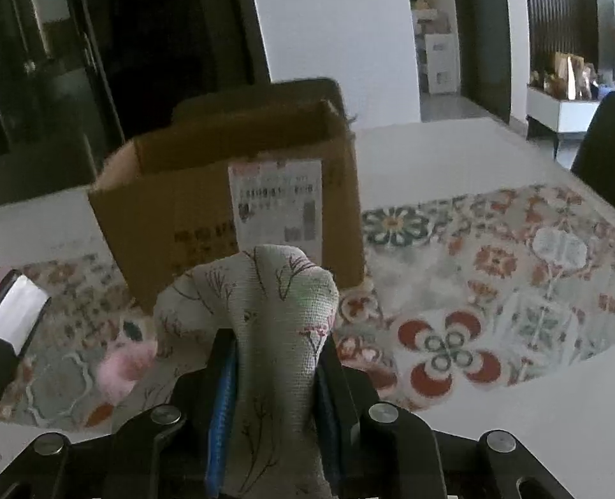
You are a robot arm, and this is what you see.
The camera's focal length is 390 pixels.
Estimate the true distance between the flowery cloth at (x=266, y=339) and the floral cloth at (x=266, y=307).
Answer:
0.9 centimetres
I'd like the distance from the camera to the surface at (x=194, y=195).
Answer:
31.0 centimetres
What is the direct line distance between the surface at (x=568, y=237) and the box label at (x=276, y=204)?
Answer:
34.8 centimetres
